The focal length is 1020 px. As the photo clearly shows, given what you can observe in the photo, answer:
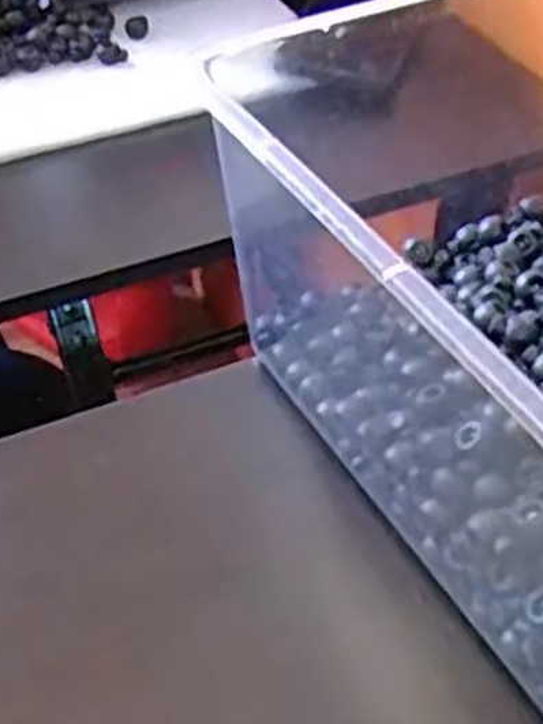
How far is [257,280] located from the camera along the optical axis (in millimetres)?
465

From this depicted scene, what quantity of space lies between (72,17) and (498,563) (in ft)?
1.62

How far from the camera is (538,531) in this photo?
340mm

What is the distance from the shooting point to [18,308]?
0.52 m

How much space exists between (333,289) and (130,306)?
0.48 meters

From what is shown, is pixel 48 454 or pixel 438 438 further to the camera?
pixel 48 454

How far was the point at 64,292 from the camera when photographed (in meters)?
0.53

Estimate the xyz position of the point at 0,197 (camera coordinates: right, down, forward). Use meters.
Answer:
(-0.158, -0.096, 0.587)

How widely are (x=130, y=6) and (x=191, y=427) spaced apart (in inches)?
15.00

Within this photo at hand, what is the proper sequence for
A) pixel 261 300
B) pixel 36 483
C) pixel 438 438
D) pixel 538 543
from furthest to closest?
pixel 261 300 → pixel 36 483 → pixel 438 438 → pixel 538 543

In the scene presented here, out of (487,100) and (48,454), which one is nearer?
(48,454)

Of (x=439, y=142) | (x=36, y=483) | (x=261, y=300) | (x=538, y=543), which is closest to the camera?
(x=538, y=543)

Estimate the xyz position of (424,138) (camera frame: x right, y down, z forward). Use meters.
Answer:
(0.083, -0.121, 0.545)

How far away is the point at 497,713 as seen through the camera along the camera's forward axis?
375 millimetres

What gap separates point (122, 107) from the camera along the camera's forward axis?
0.63 metres

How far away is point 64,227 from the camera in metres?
0.57

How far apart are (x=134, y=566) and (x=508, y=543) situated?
0.14 metres

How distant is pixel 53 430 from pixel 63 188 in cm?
20.1

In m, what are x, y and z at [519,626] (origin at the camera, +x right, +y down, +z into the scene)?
(0.083, 0.089, 0.353)

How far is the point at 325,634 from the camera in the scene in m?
0.39

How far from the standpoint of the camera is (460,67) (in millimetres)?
487

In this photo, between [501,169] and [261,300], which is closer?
[261,300]

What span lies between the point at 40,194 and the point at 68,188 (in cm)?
1.7
